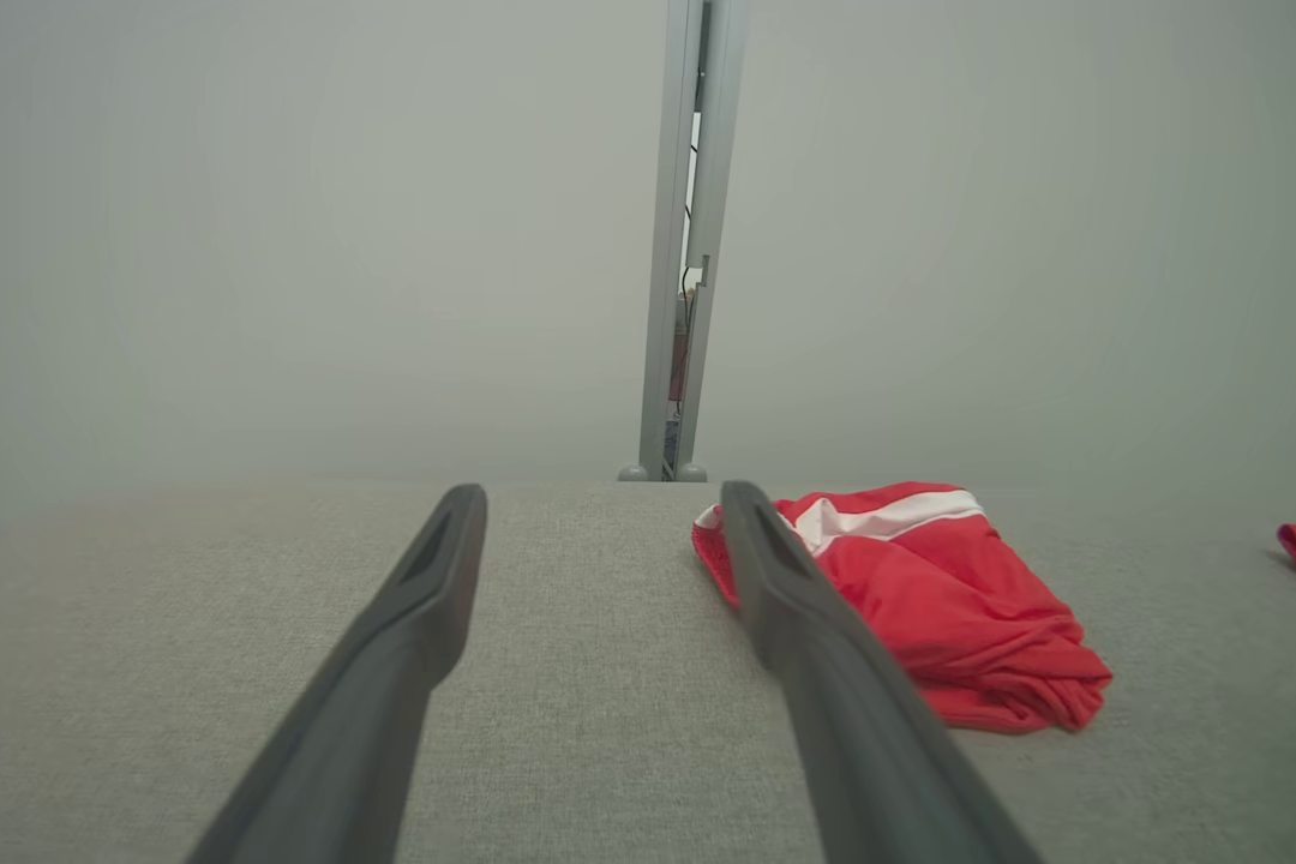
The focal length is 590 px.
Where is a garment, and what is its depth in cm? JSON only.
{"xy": [978, 631], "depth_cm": 24.0}
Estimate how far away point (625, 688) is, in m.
0.257
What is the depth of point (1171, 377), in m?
0.700
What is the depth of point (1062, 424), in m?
0.733
